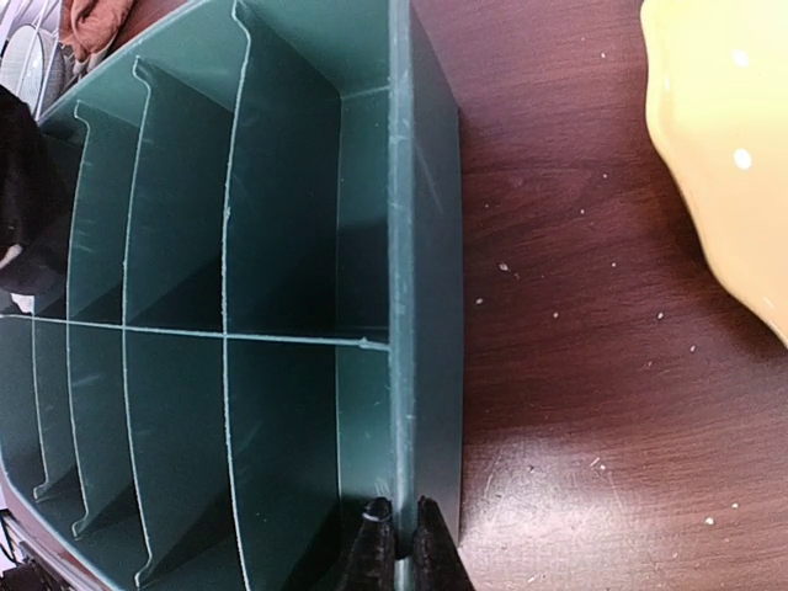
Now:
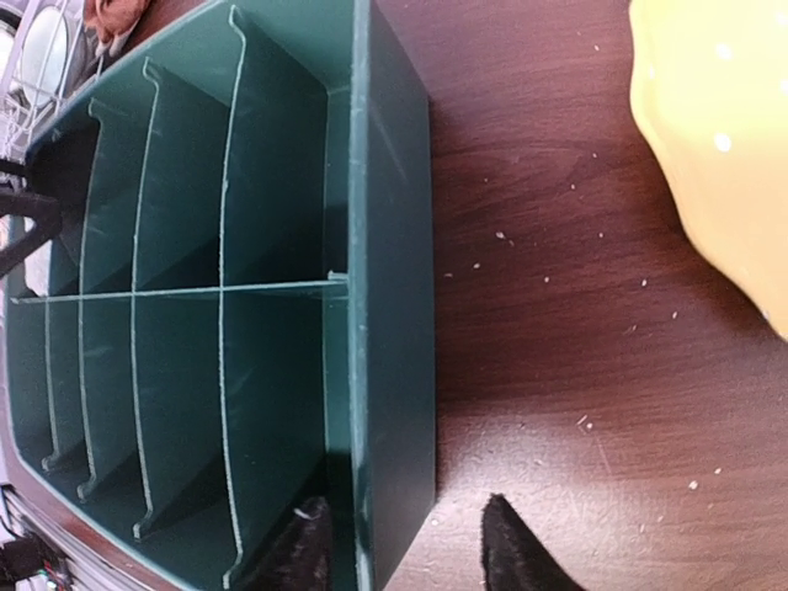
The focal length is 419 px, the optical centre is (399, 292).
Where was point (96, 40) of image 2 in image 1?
[73, 58]
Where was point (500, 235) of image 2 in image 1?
[504, 268]
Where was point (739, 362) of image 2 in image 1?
[758, 394]
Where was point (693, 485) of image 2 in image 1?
[710, 521]
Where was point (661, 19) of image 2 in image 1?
[674, 23]
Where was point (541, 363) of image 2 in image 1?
[550, 405]
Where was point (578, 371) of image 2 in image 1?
[590, 411]
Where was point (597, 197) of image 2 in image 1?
[609, 223]
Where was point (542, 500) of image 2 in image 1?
[553, 543]
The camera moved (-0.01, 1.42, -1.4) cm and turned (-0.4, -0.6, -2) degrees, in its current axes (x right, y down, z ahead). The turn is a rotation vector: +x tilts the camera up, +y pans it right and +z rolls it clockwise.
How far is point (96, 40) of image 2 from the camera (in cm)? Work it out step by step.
Match in image 1: (73, 58)
Lens distortion: too large to triangulate
Depth by eye ≈ 29.2 cm
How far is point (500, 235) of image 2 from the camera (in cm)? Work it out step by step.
Match in image 1: (504, 268)
Lens distortion: small
With the camera's turn undone = (504, 268) rotated by (0.4, 0.6, 2) degrees = (510, 269)
Shift in y = 269 - 235 = 34 px
Pixels from centre = 269 - 292 = -23 px
Depth = (focal length × move down - pixels from centre × move ahead) / shift = (419 × 1.42 - (-23) × (-1.4)) / 34 = (594.98 - 32.2) / 34 = 562.78 / 34 = 16.6 cm
